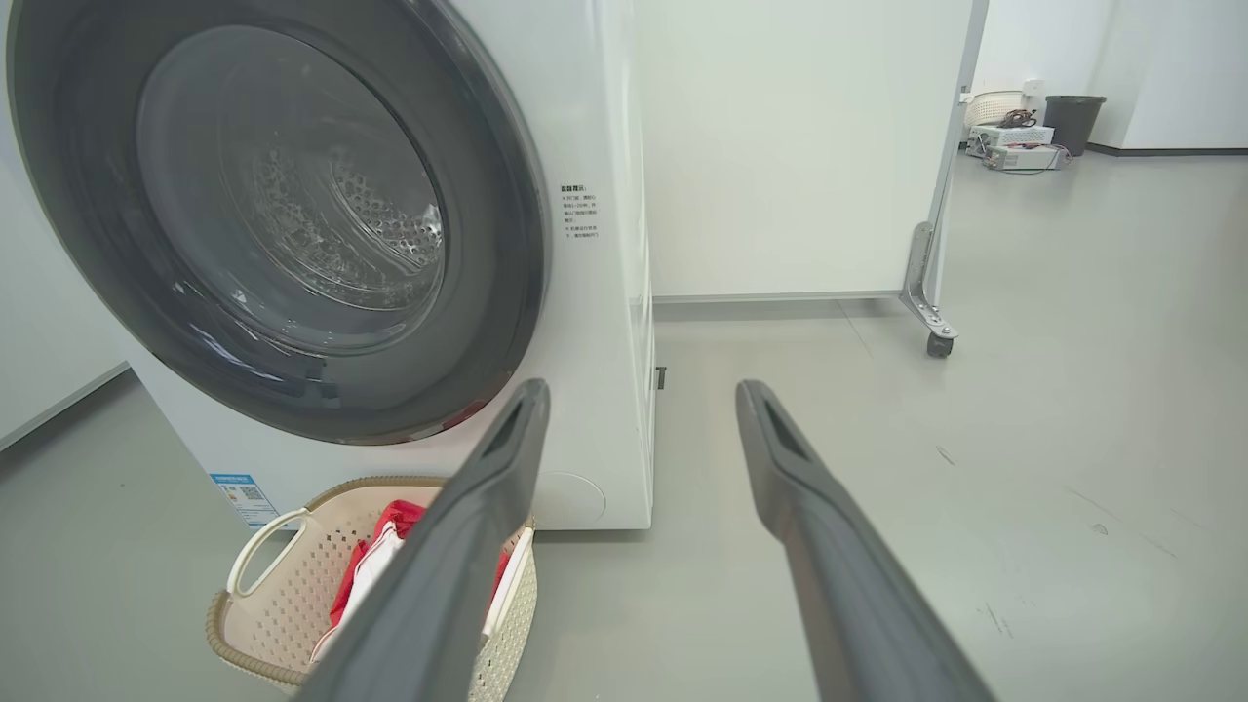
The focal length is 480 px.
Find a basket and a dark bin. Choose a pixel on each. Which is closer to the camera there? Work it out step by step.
Basket: pixel (266, 617), depth: about 48.2 cm
Dark bin: pixel (1072, 110), depth: about 254.4 cm
Comparison: 48.2 < 254.4
Answer: basket
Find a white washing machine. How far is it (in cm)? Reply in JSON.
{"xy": [318, 193], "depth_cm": 45.7}
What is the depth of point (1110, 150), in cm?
256.5
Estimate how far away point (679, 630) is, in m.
0.55
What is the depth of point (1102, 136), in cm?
260.1
